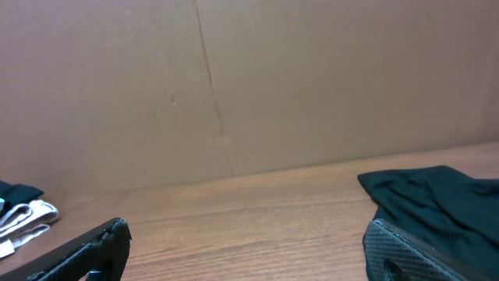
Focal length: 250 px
Should the TCP slide left or right to align with the black fabric at [439, 203]?
Right
